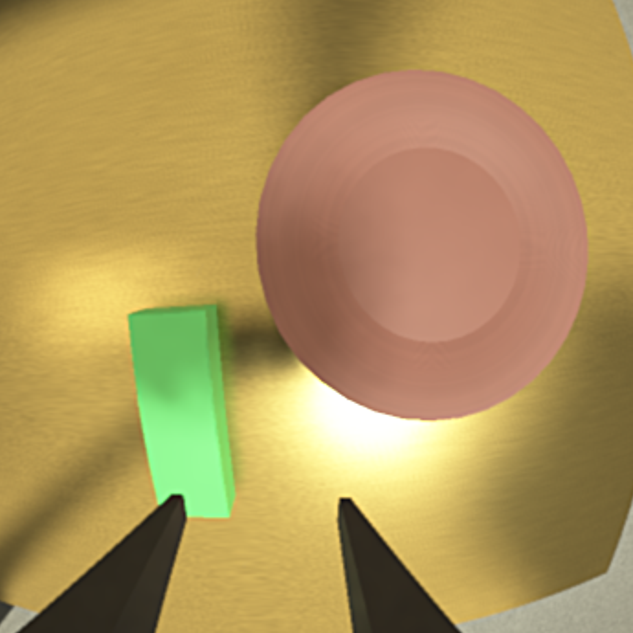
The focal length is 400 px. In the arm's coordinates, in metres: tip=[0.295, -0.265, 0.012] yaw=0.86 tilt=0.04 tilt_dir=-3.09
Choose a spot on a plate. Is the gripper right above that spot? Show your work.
Plate: pixel (421, 244)
Where the gripper would land: (275, 419)
Error right in the image ≈ 0.073 m
Error up in the image ≈ 0.093 m
Image right, in the arm's axes = (cos(yaw), sin(yaw)) = (cos(0.86), sin(0.86)) = (0.652, 0.758)
Image up, in the arm's axes = (-sin(yaw), cos(yaw)) = (-0.758, 0.652)
Move = error right * image right + error up * image up = 0.073 * (0.652, 0.758) + 0.093 * (-0.758, 0.652) = (-0.023, 0.116) m
Goal = tip + move = (0.295, -0.265) + (-0.023, 0.116) = (0.272, -0.149) m
Distance to move = sqrt((-0.023)^2 + 0.116^2) = 0.118 m
Lined up (within 0.02 m)? 0.118 >= 0.02, so no
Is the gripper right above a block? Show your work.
Block: pixel (184, 406)
Where the gripper would land: (275, 419)
Error right in the image ≈ -0.042 m
Error up in the image ≈ 0.015 m
Image right, in the arm's axes = (cos(yaw), sin(yaw)) = (cos(0.86), sin(0.86)) = (0.652, 0.758)
Image up, in the arm's axes = (-sin(yaw), cos(yaw)) = (-0.758, 0.652)
Move = error right * image right + error up * image up = -0.042 * (0.652, 0.758) + 0.015 * (-0.758, 0.652) = (-0.039, -0.022) m
Goal = tip + move = (0.295, -0.265) + (-0.039, -0.022) = (0.256, -0.287) m
Distance to move = sqrt((-0.039)^2 + (-0.022)^2) = 0.045 m
Lined up (within 0.02 m)? 0.045 >= 0.02, so no
